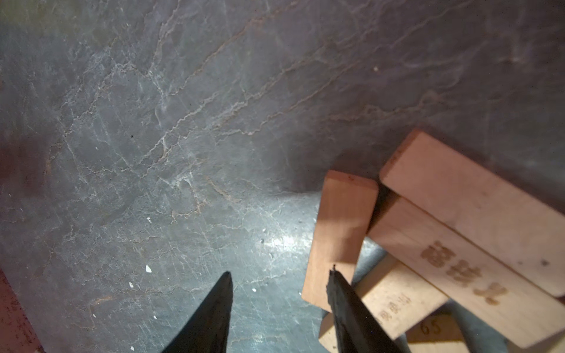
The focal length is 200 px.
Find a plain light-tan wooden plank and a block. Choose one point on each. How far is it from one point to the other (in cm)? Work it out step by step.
Plain light-tan wooden plank: at (513, 226), depth ~ 7.6 cm
Block: at (495, 293), depth ~ 8.4 cm
Offset across the image ~ 2.9 cm
Depth offset = 8.4 - 7.6 = 0.8 cm
Total distance = sqrt(offset across the image**2 + depth offset**2) = sqrt(2.9**2 + 0.8**2) = 3.0 cm
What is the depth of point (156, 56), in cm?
13.6
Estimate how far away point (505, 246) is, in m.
0.079
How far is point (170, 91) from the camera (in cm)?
13.9
